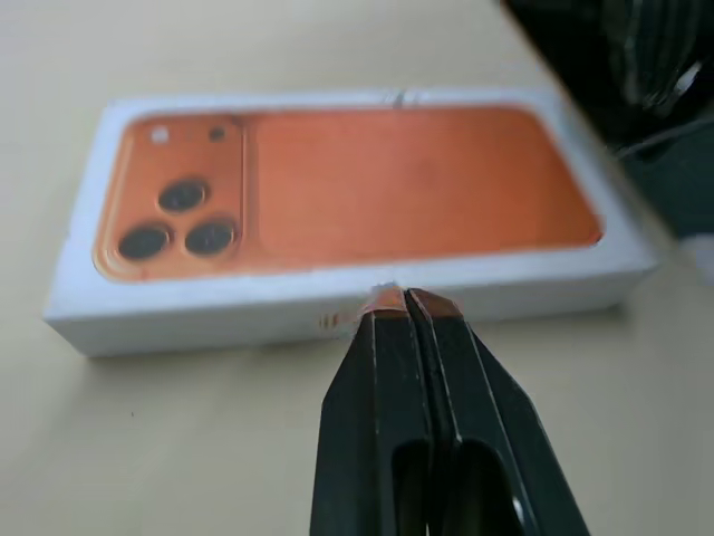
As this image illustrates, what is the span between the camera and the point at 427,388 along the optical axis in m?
0.064

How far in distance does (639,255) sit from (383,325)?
0.114 metres

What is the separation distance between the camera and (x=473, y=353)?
69 millimetres

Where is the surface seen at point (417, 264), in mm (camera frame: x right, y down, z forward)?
(18, -2, 133)

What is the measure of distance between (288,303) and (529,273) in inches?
2.91

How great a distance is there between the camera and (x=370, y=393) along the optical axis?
0.063m

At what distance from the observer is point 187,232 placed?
0.136 m

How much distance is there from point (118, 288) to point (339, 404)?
0.299 feet

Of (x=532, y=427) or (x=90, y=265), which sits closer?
(x=532, y=427)

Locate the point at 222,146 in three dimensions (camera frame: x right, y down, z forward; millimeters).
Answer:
(-48, -44, 156)

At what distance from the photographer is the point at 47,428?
5.10 inches

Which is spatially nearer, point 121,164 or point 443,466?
point 443,466

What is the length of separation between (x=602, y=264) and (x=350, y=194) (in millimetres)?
85

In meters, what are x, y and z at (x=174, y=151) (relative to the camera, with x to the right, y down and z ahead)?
(-0.064, -0.042, 0.153)

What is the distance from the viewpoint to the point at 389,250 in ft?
0.444

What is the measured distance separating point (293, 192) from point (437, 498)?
0.354ft

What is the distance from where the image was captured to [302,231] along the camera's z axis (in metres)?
0.138

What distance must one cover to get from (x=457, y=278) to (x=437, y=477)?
0.078 m

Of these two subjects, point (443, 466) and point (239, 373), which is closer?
point (443, 466)

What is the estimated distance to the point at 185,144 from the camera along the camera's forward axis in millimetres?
155

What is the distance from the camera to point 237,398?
0.441 feet
